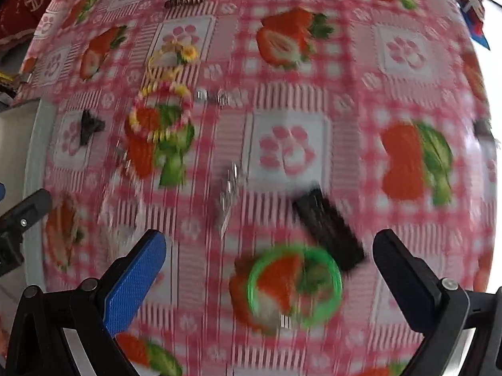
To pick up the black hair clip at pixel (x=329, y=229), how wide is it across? 3.0 cm
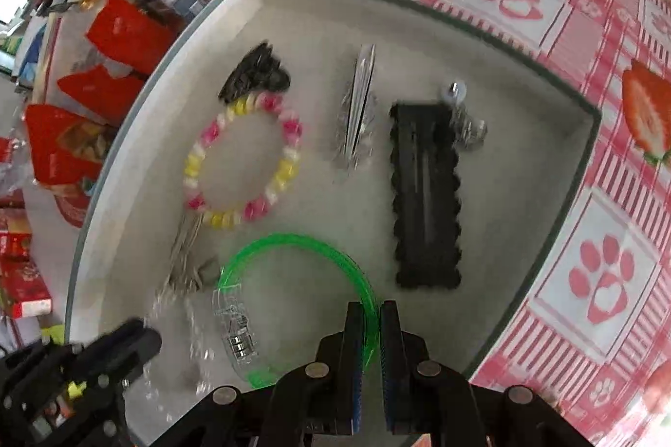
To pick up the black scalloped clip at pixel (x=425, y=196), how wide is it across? 2.7 cm
